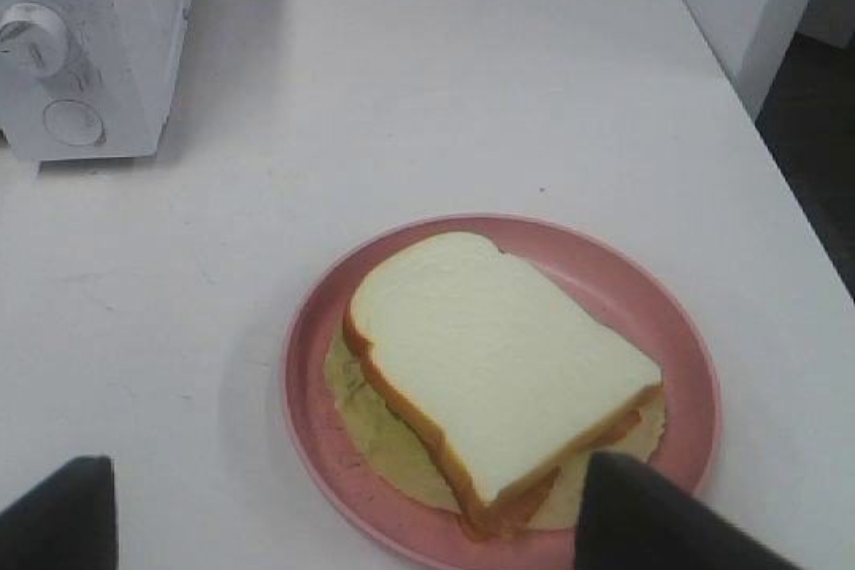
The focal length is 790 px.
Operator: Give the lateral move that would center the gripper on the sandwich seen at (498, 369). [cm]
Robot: right by 7.4 cm
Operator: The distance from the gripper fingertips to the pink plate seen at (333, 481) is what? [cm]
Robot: 26.2 cm
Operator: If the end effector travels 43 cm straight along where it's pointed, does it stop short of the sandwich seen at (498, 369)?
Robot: no
